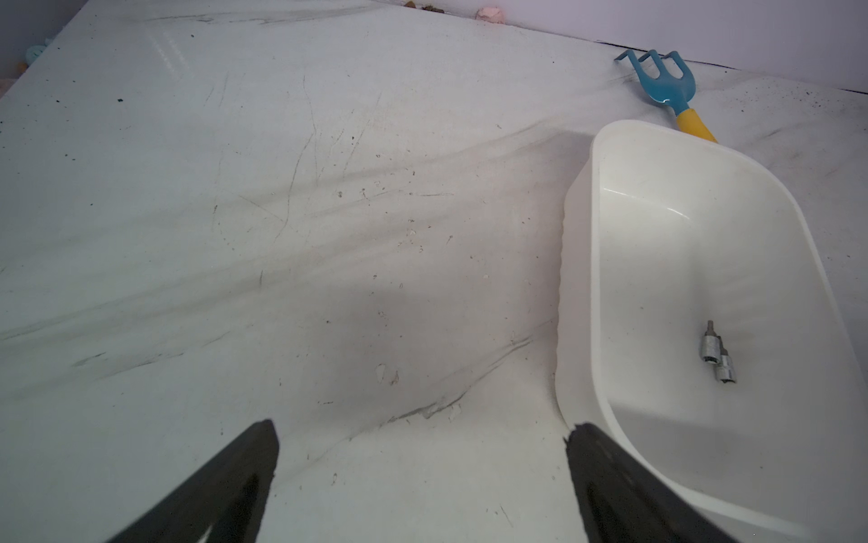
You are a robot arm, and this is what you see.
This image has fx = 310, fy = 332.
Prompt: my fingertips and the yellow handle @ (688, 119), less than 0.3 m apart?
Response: No.

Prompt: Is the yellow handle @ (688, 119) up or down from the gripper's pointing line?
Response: Up.

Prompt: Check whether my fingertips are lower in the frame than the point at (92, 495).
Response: No.

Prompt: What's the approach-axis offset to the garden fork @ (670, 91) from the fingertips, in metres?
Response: ~0.334 m.

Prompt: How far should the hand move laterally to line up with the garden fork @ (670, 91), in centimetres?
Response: 28.0 cm to the right.

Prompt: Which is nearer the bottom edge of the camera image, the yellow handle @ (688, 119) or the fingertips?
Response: The fingertips.

